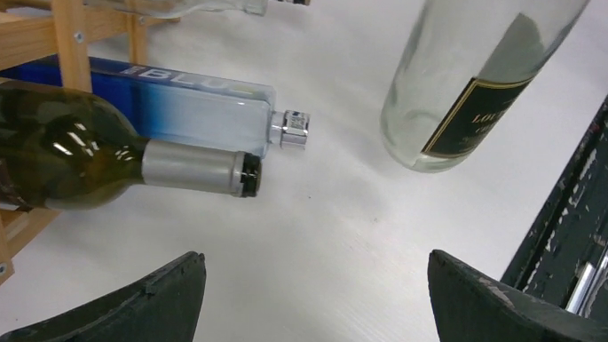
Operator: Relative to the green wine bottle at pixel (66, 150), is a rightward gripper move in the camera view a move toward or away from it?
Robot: Away from
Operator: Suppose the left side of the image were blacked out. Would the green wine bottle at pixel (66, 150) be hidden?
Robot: Yes
